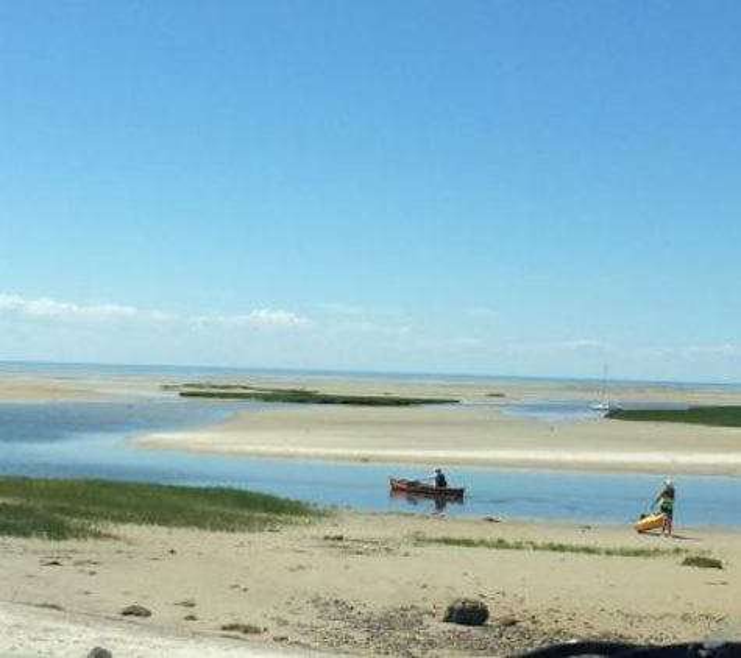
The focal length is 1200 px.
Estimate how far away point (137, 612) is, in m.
14.125
